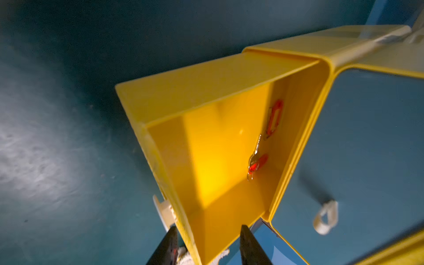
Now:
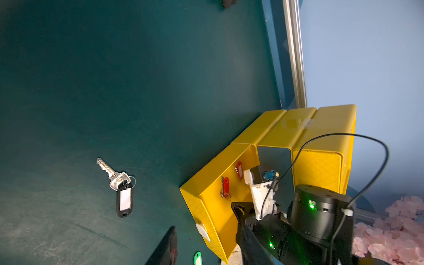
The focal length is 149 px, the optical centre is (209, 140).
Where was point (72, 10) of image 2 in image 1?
out of view
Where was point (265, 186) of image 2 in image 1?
moved
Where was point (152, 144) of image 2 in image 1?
out of view
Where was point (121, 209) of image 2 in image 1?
out of view
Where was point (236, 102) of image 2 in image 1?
out of view
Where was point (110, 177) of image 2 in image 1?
out of view
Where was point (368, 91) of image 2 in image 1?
out of view
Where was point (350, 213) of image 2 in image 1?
moved
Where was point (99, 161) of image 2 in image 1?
out of view
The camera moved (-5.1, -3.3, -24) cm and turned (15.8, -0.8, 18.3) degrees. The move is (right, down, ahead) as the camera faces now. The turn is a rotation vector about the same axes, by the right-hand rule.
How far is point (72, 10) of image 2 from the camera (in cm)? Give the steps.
Match in image 1: out of view, so can't triangulate
Estimated depth ≈ 16.7 cm
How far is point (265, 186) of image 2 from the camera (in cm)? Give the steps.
Match in image 1: it moved, so can't triangulate
Estimated depth ≈ 25.9 cm
